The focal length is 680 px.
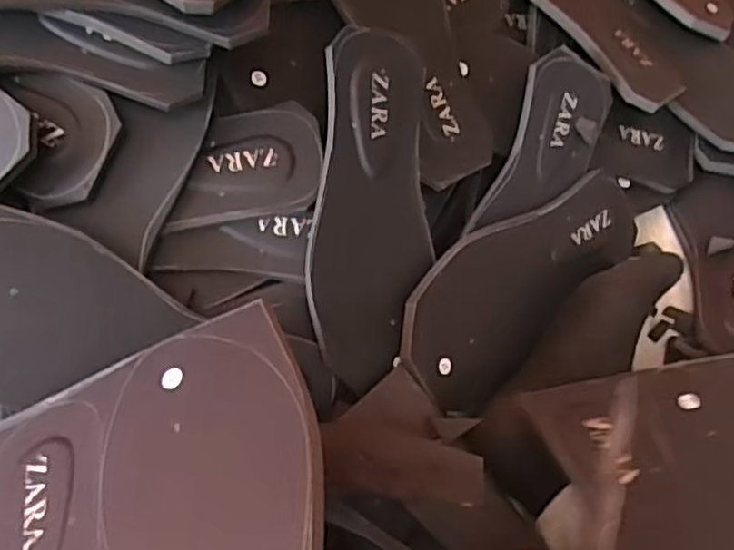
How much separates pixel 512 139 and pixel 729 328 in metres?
0.231

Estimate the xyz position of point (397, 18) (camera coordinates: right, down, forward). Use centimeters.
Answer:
(2.3, -19.5, 51.5)

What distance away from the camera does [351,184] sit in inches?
18.15

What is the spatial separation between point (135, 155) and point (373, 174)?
0.156m

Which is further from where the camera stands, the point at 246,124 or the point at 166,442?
the point at 246,124

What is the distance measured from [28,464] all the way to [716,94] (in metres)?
0.605

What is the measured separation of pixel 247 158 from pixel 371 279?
0.117m

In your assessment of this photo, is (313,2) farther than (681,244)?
No

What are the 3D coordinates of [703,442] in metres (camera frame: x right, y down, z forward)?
(0.220, 0.110, 0.444)

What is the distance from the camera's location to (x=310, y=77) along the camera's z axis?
1.637 ft

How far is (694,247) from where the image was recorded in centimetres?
58.7

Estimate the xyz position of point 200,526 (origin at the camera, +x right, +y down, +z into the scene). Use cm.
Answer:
(-7.0, 10.5, 28.4)

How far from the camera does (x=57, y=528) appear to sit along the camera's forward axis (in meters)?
0.310

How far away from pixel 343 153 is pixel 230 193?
0.081 metres

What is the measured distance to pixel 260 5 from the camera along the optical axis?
42.2 centimetres

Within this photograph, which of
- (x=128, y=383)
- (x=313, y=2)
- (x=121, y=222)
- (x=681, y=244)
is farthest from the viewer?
(x=681, y=244)

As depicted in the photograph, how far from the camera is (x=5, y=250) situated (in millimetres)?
378

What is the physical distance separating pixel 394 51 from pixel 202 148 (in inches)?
5.90

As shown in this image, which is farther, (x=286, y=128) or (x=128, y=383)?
(x=286, y=128)

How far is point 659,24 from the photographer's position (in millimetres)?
625

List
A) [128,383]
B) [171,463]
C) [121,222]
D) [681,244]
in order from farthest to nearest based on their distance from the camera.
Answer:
1. [681,244]
2. [121,222]
3. [128,383]
4. [171,463]

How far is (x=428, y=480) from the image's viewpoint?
1.264 ft

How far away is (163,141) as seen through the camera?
439 millimetres
